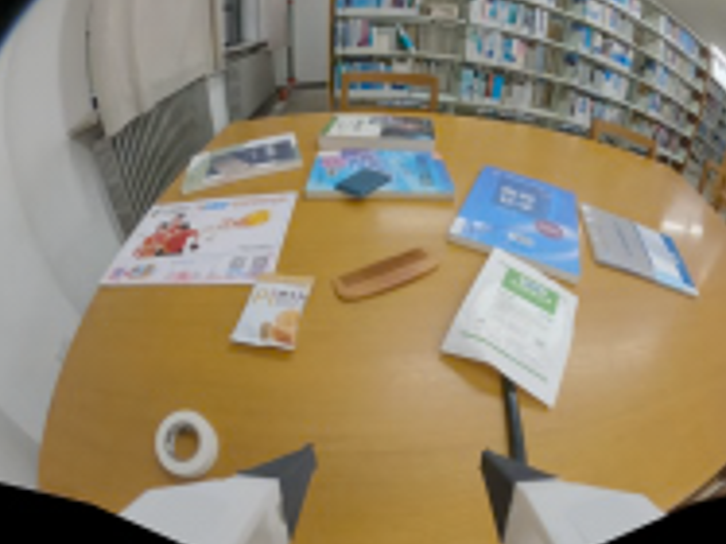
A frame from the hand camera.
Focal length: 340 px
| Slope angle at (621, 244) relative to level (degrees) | 0° |
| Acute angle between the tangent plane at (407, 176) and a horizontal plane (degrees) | 1° |
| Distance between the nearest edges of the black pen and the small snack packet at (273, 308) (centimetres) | 21.3 cm |
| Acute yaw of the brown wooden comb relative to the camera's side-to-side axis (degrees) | 27° |
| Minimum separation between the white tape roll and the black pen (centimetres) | 26.4 cm |
